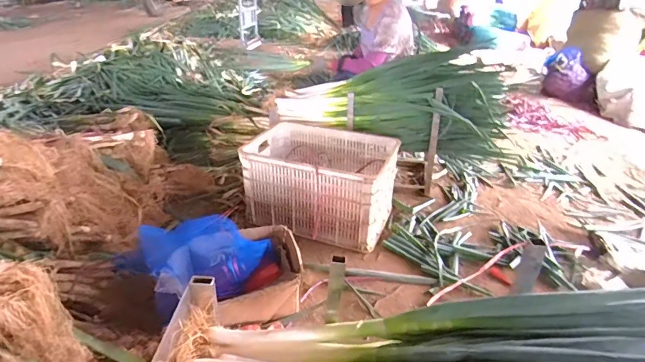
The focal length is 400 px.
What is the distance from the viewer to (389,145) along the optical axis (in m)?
1.69

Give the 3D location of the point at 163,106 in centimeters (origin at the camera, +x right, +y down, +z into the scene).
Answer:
(-104.4, -48.9, 265.8)

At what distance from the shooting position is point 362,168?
1.83 meters

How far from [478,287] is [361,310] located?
17.27 inches

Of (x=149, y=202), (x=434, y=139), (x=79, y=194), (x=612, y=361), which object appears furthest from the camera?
(x=434, y=139)

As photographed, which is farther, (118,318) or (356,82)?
(356,82)

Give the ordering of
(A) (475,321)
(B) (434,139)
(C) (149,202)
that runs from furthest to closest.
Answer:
1. (B) (434,139)
2. (C) (149,202)
3. (A) (475,321)

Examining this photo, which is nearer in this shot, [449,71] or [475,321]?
[475,321]

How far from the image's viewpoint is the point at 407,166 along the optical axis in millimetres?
2324

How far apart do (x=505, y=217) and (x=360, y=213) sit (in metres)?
0.91

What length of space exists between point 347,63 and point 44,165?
1560mm

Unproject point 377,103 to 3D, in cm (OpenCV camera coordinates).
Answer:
(24.8, -34.6, 181.3)

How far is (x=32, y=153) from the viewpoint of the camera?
1.29m

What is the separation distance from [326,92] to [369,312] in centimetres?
106.6

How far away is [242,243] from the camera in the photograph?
3.976ft

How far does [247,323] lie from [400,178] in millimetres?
1343

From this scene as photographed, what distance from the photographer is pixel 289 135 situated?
73.25 inches

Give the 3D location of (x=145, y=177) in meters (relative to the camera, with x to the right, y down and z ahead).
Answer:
(-0.799, -0.014, 1.828)

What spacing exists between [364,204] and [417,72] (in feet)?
3.10

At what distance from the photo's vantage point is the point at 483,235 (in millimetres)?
1744

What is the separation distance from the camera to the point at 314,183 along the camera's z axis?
1472 mm

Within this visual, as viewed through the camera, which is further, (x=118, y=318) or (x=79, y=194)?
(x=79, y=194)

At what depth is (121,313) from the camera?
116.5 centimetres
